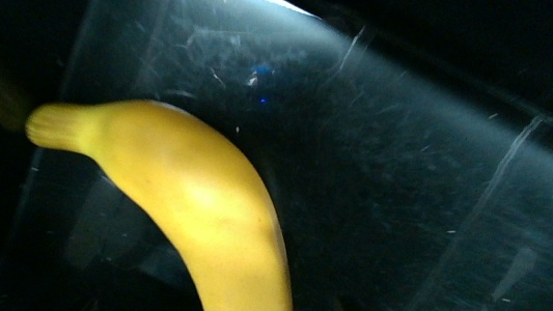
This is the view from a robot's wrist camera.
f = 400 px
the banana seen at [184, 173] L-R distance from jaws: Left 0.8 cm.
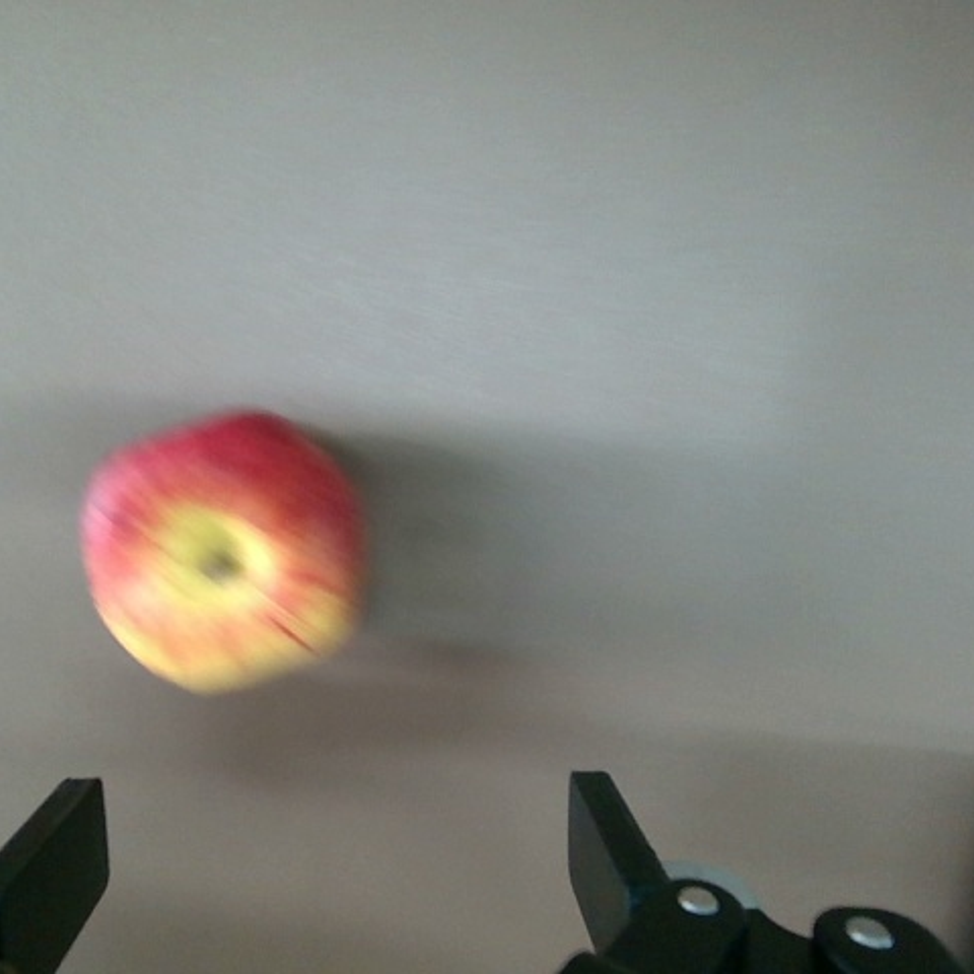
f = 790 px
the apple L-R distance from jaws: Left 2.9 cm.
